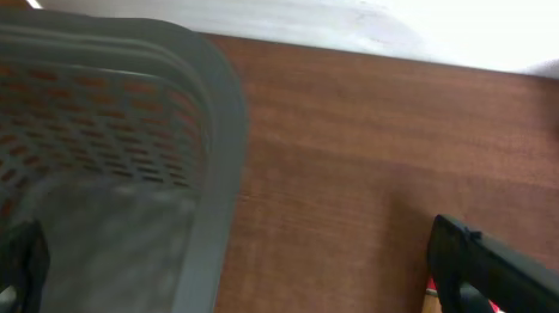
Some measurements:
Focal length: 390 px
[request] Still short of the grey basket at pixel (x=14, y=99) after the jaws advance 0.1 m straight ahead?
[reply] yes
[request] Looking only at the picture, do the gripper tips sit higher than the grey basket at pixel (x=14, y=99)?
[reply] no
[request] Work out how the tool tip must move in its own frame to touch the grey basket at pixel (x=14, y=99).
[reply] left by 18.2 cm / down by 6.3 cm / forward by 21.0 cm
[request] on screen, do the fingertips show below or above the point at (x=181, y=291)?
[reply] above
